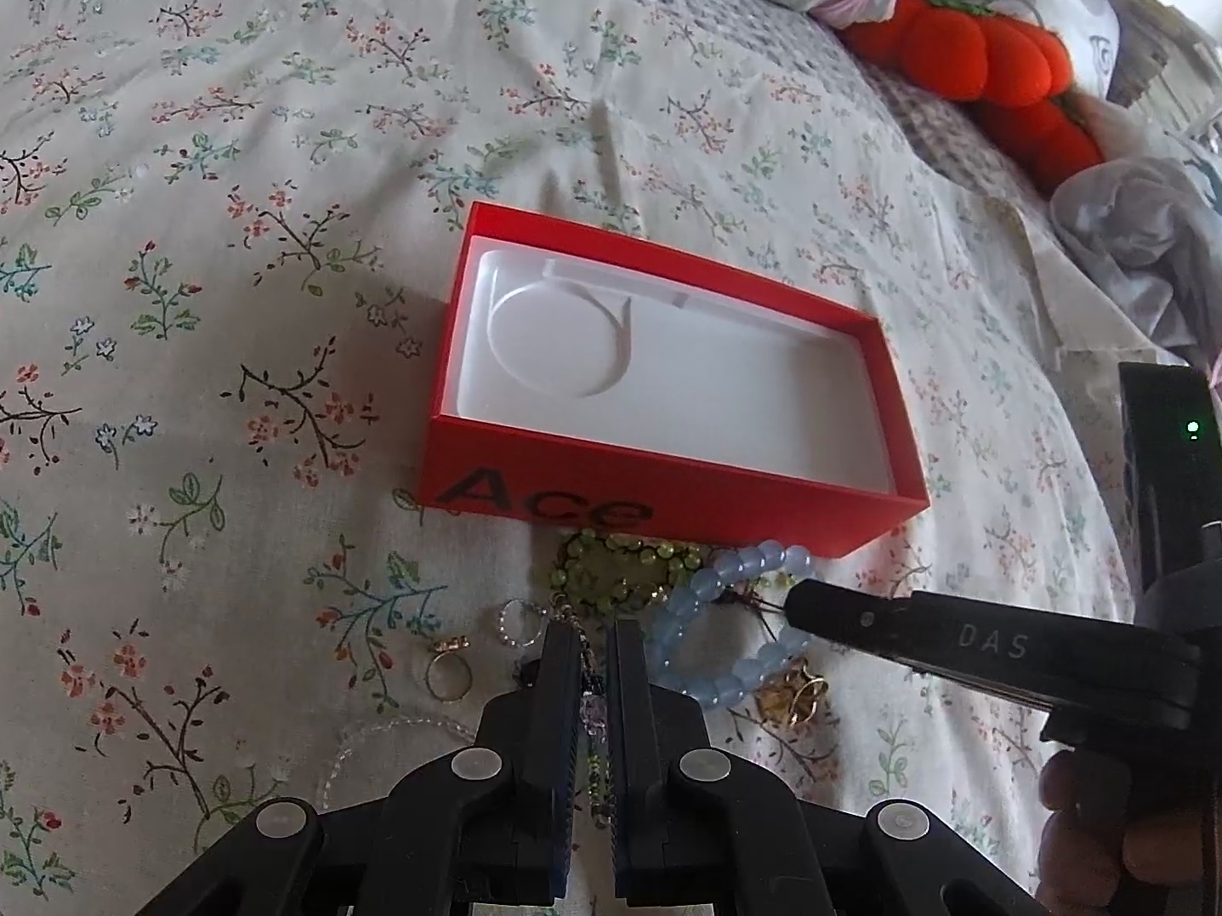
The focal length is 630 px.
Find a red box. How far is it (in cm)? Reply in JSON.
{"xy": [668, 492], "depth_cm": 19.8}
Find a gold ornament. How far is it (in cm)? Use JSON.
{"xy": [795, 692], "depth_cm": 22.3}
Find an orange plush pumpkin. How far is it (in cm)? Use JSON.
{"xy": [965, 54], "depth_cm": 57.5}
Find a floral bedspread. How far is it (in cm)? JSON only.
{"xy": [173, 236], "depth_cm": 20.6}
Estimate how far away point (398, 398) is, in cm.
22.2
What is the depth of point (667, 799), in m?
0.074
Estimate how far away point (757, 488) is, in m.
0.196
